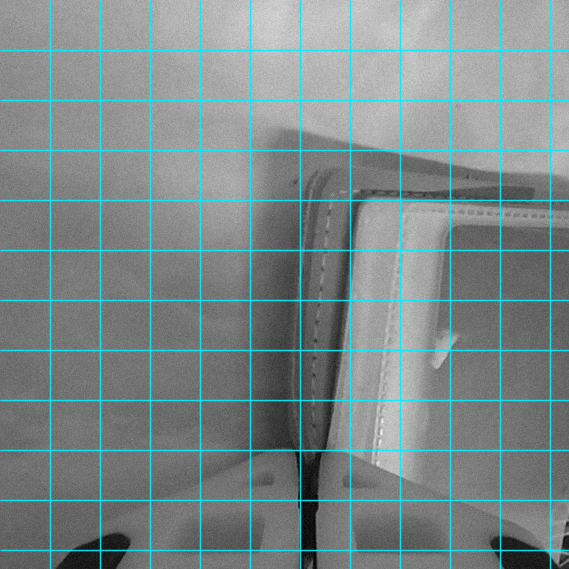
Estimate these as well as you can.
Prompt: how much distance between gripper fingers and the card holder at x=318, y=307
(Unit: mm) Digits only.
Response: 31

